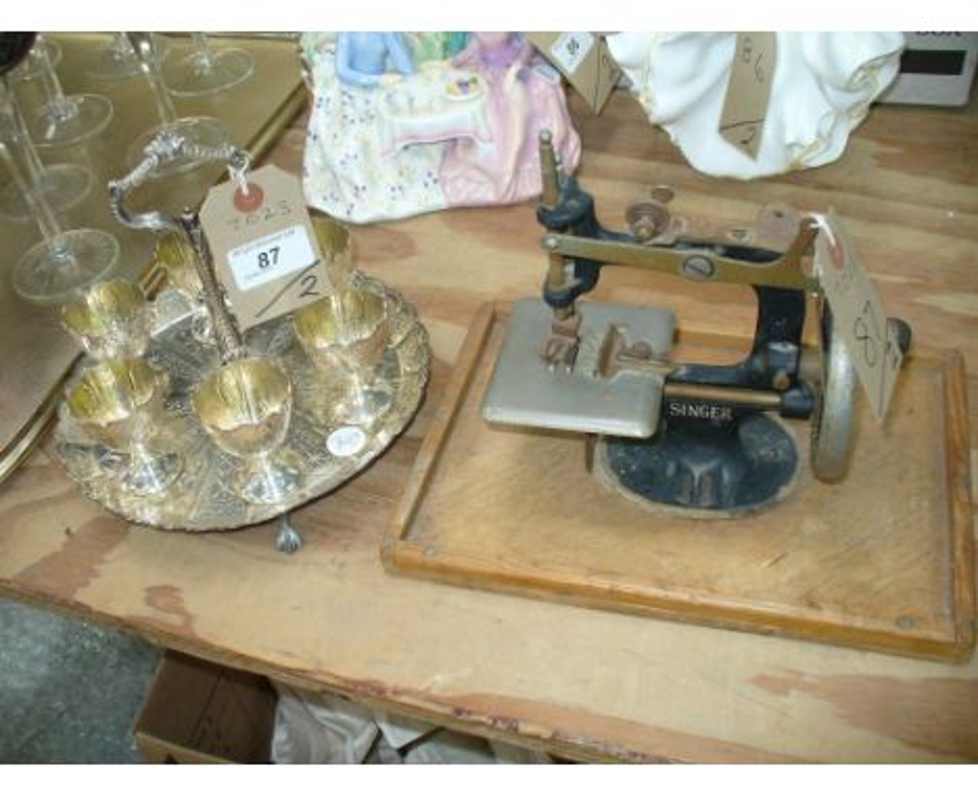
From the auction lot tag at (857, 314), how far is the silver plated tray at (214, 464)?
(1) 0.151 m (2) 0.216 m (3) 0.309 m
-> 3
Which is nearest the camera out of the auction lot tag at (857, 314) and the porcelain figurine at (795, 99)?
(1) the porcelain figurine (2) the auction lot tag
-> 2
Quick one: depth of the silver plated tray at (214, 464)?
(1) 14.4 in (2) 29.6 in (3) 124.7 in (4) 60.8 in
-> 2
